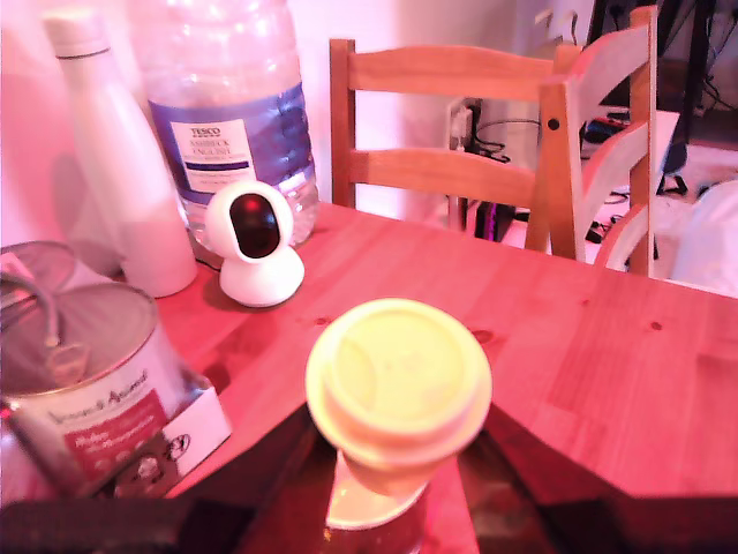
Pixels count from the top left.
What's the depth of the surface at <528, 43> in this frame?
Approximately 152.3 cm
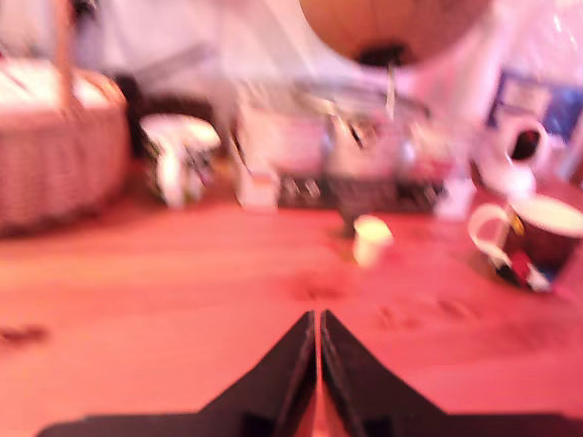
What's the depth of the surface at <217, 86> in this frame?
Approximately 69.1 cm
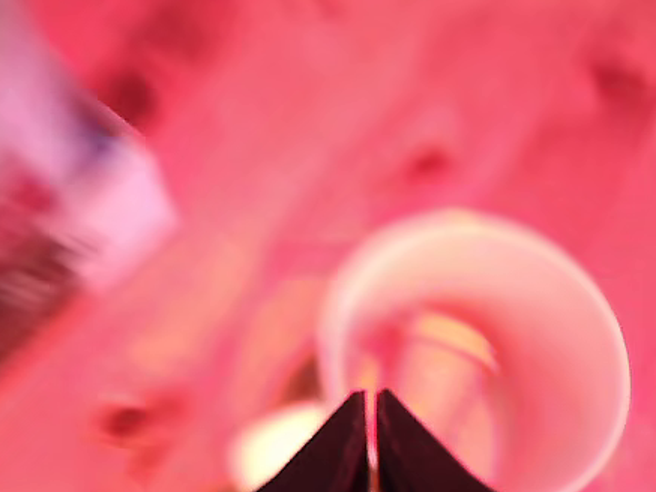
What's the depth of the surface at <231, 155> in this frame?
Approximately 29.7 cm
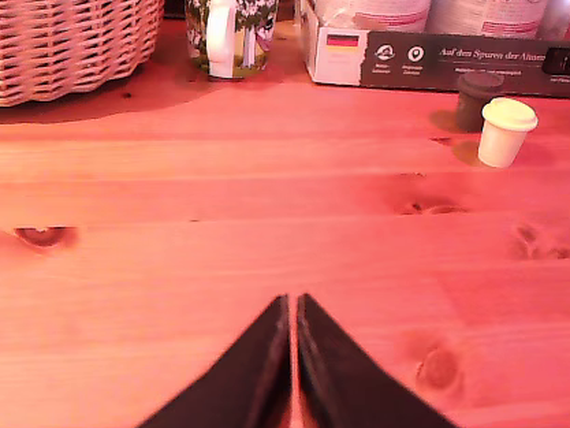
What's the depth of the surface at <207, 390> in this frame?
Approximately 9.0 cm
